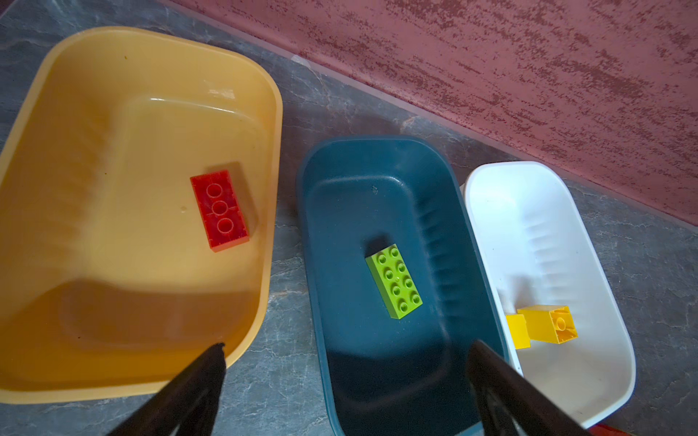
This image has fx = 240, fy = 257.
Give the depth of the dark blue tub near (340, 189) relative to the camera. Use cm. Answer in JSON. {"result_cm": 28}
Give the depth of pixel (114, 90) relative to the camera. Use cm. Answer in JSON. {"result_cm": 22}
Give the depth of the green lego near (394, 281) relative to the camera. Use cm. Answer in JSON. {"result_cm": 25}
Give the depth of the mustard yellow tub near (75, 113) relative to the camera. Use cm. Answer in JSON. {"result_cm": 19}
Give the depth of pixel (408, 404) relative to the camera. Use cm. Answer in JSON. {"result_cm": 23}
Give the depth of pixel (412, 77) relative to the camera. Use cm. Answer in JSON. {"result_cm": 34}
